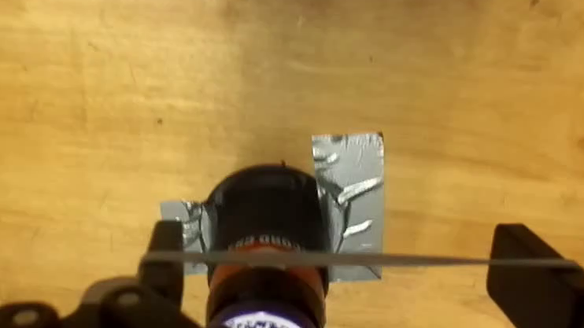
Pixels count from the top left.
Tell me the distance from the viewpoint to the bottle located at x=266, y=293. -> About 0.313 m
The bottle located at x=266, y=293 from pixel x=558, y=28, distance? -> About 0.241 m
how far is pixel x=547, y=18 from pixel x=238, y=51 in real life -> About 0.191 m
